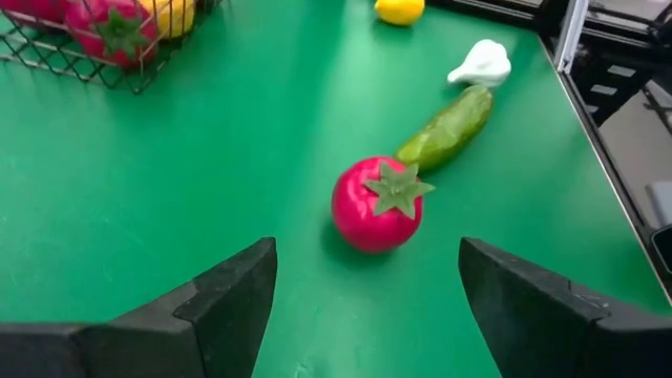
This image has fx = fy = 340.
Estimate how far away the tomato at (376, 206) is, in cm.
24.4
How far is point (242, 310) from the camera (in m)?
0.077
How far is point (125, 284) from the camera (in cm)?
22.6
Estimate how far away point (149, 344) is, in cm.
4.6
